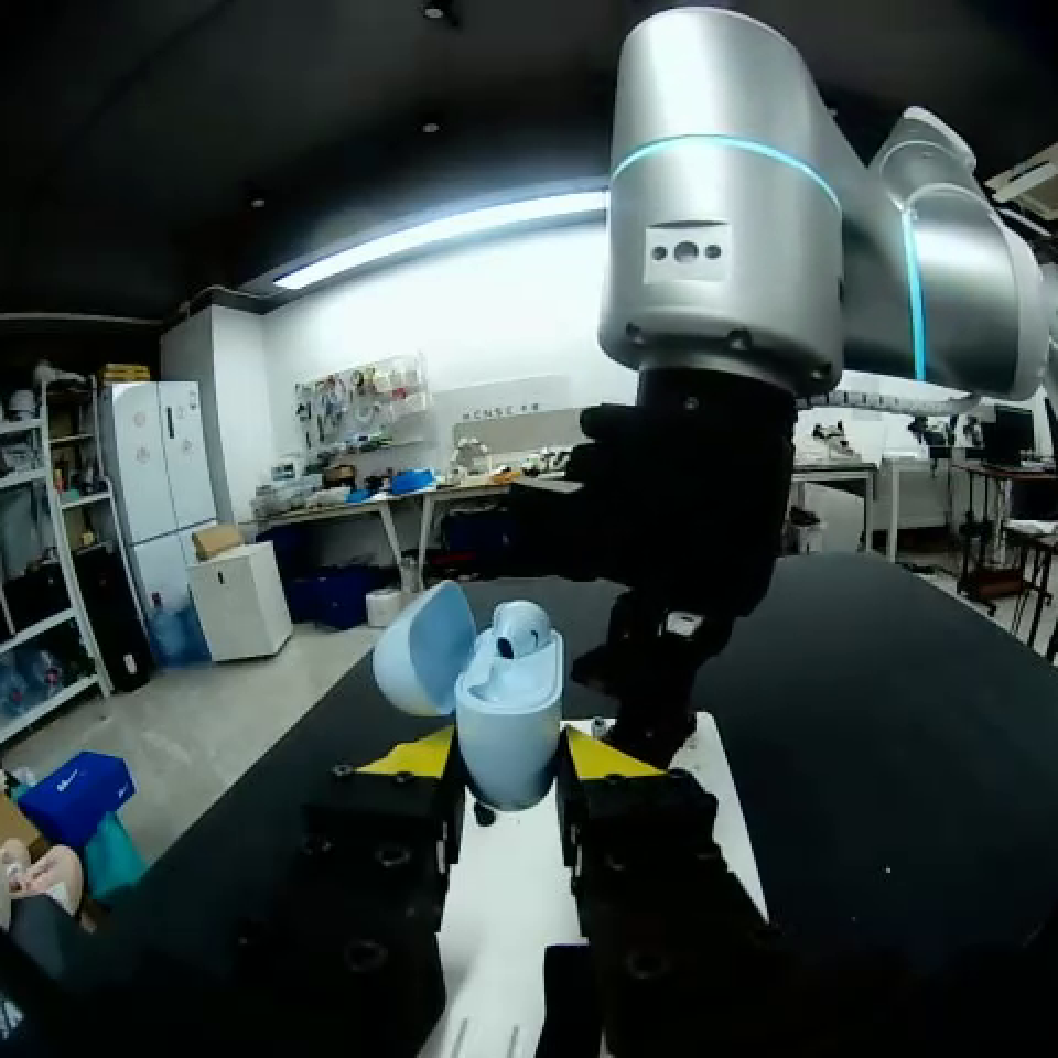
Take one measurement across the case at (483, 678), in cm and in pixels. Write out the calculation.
Physical size ≈ 4.7 cm
Endpoints: (414, 601), (552, 753)
Size in the image = √((552 − 414)² + (753 − 601)²) = 205 px
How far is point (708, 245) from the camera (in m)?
0.111
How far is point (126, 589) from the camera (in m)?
2.163
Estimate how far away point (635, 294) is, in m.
0.131
